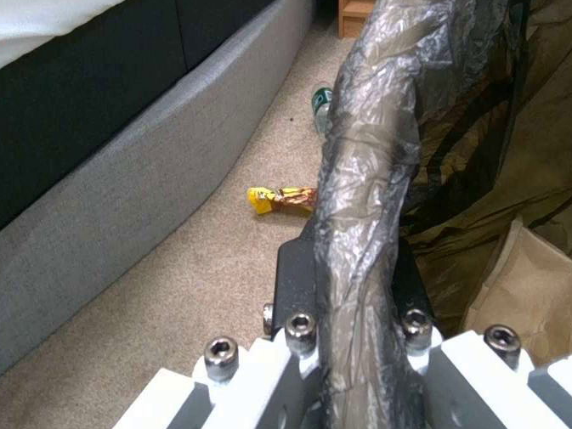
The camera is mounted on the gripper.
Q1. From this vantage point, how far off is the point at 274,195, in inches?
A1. 30 in.

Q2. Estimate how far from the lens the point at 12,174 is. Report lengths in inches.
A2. 18 in.

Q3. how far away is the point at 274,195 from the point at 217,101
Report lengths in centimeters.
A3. 16 cm.

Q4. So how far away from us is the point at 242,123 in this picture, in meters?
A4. 0.86 m.

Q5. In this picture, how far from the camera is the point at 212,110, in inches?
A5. 29 in.

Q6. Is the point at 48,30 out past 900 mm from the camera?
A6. No.

